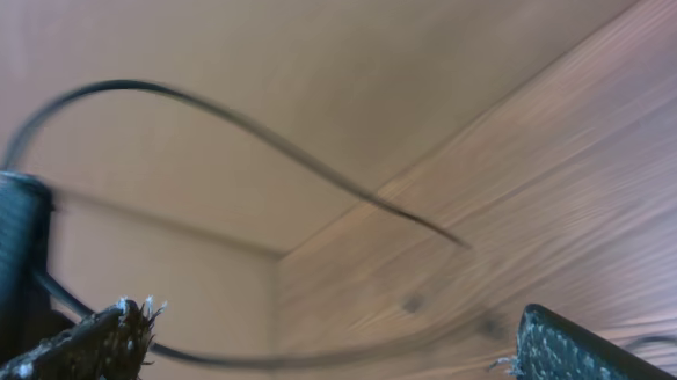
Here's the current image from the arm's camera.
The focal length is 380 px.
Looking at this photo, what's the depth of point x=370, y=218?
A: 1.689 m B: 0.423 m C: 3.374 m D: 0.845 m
D
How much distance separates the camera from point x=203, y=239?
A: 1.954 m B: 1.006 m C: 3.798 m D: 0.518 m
B
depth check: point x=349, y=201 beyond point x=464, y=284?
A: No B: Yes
B
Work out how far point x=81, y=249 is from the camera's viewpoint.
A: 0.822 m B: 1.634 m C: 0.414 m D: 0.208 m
A
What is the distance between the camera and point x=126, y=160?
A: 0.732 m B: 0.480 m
A
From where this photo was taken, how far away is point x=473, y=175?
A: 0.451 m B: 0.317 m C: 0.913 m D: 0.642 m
D
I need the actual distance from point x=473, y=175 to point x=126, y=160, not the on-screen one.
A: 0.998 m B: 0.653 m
B
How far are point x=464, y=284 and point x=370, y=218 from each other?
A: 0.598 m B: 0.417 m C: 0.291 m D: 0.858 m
C
